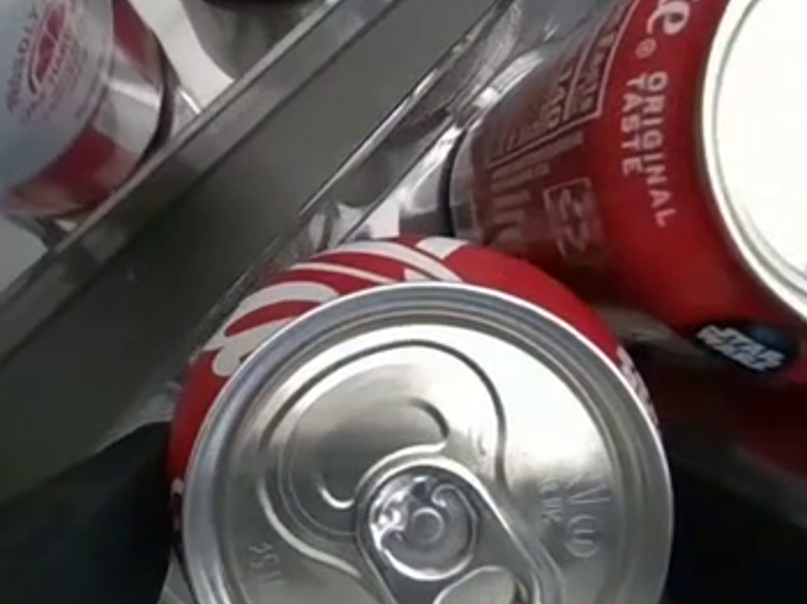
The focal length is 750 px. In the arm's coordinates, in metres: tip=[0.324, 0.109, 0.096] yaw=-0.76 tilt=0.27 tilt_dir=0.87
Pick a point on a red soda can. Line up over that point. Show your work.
Red soda can: at (420, 510)
Going straight down, the gripper lands at: (414, 446)
Gap right in the image ≈ -0.002 m
Gap up in the image ≈ 0.001 m
Image right, in the arm's axes = (cos(yaw), sin(yaw)) = (cos(-0.76), sin(-0.76)) = (0.725, -0.689)
Image up, in the arm's axes = (-sin(yaw), cos(yaw)) = (0.689, 0.725)
Move = gap right * image right + gap up * image up = -0.002 * (0.725, -0.689) + 0.001 * (0.689, 0.725) = (-0.001, 0.002) m
Target = tip + move = (0.324, 0.109) + (-0.001, 0.002) = (0.323, 0.111) m
Length of the move = sqrt((-0.001)^2 + 0.002^2) = 0.002 m
Already lined up (within 0.02 m)? 0.002 < 0.02, so yes
